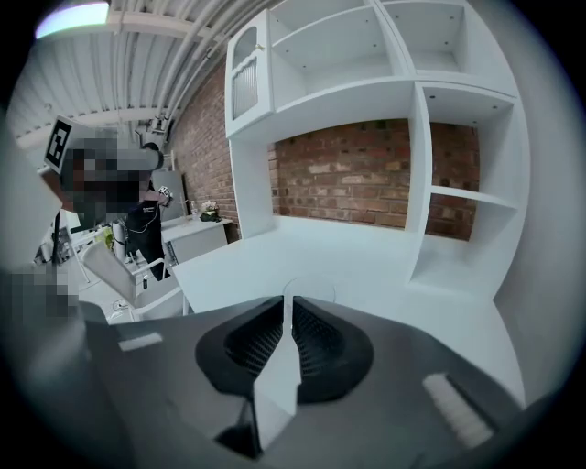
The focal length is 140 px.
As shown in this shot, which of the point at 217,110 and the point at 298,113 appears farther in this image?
the point at 217,110

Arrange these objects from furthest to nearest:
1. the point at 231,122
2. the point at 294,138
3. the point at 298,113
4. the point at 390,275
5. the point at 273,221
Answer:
the point at 273,221, the point at 294,138, the point at 231,122, the point at 298,113, the point at 390,275

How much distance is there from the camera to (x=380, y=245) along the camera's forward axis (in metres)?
0.513

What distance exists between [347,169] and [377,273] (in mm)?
463

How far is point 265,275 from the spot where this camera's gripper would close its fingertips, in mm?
317

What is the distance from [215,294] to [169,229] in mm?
1254

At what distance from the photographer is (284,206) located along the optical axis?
0.874m

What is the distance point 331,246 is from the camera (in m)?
0.560

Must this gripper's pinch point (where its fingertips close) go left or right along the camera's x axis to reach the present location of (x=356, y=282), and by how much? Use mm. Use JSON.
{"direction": "right", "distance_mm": 184}

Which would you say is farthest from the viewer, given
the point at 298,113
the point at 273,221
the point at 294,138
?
the point at 273,221

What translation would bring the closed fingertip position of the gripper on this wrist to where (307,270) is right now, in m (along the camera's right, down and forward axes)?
(0.056, 0.075, 0.309)

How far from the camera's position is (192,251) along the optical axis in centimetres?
97.7

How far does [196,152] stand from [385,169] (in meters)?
2.046

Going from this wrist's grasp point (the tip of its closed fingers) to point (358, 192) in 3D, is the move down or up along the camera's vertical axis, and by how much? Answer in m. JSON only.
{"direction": "up", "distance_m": 0.221}

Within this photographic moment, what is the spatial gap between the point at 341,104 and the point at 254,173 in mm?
516

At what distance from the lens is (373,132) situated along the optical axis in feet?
1.530

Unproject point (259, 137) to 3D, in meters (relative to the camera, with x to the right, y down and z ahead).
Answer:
(-0.155, -0.449, 0.600)

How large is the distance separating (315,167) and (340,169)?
0.435 ft

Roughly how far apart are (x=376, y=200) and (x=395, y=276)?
34.7 cm

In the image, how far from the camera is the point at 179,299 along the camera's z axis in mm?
530

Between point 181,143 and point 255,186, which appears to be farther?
point 181,143

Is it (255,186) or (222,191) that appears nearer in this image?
(255,186)

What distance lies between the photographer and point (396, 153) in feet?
1.445

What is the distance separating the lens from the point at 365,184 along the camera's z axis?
55.9cm

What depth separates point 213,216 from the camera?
124.6 cm

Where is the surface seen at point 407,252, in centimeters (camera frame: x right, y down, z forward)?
(45.1, 8.9, 44.0)

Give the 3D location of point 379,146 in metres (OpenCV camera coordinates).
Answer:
(0.369, -0.348, 0.471)
